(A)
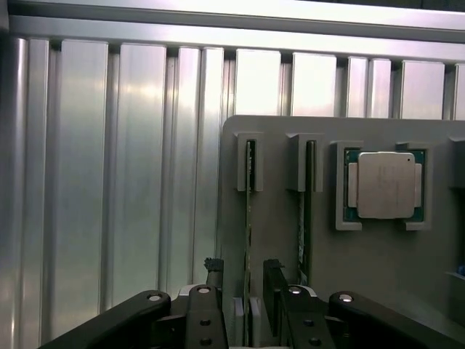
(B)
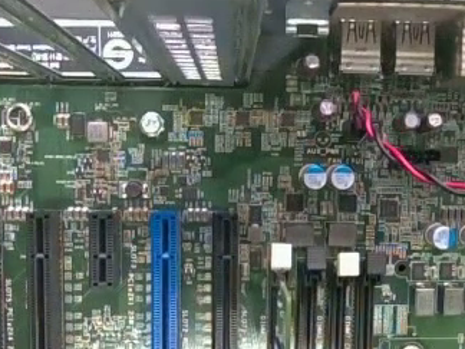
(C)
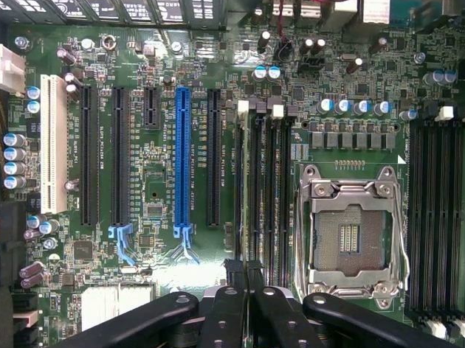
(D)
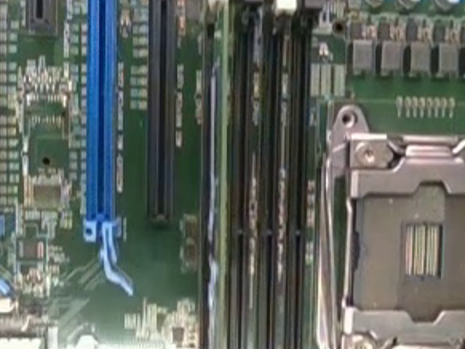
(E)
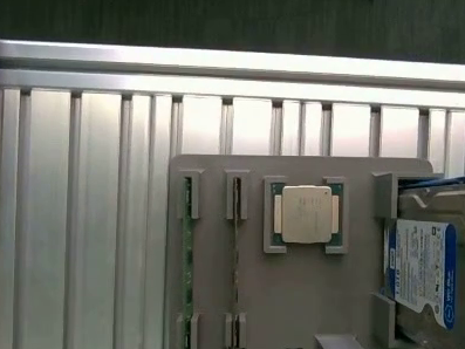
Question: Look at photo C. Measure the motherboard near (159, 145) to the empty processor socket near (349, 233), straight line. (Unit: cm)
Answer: 14.6

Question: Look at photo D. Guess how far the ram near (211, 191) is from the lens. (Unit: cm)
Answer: 22.4

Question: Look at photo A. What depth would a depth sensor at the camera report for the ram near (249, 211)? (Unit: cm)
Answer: 17.7

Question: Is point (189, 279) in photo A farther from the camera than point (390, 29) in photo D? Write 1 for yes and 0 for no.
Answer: 0

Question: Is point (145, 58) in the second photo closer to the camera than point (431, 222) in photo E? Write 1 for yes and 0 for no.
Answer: 1

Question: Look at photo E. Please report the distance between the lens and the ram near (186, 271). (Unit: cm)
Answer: 34.2

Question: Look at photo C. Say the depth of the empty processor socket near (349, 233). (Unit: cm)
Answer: 20.4

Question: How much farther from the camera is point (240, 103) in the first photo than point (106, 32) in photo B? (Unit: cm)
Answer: 7.2

